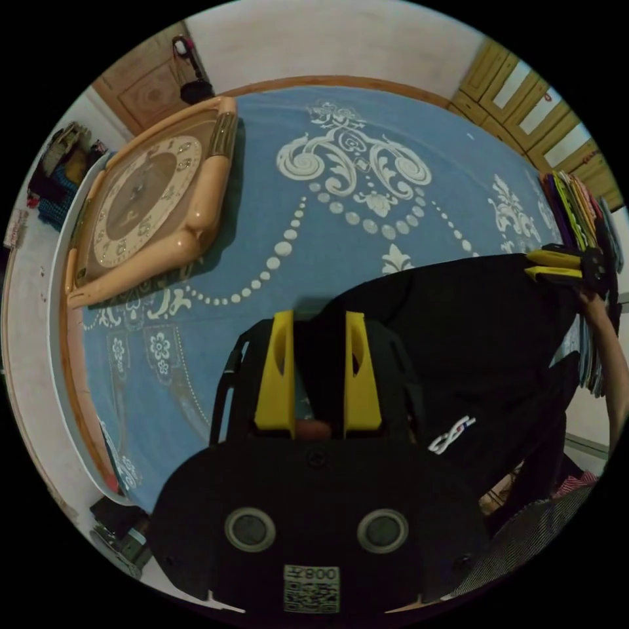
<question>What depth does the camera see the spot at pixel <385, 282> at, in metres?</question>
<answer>0.197 metres or so.</answer>
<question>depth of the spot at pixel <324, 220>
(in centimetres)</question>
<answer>Looks like 20.3 centimetres.</answer>
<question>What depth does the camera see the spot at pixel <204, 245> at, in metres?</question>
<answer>Approximately 0.167 metres.</answer>
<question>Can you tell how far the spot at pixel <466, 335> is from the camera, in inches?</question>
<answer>About 6.9 inches from the camera.</answer>
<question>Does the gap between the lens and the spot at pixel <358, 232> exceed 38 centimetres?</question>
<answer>No</answer>
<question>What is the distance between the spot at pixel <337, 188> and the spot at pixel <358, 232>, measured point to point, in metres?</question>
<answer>That's roughly 0.072 metres.</answer>
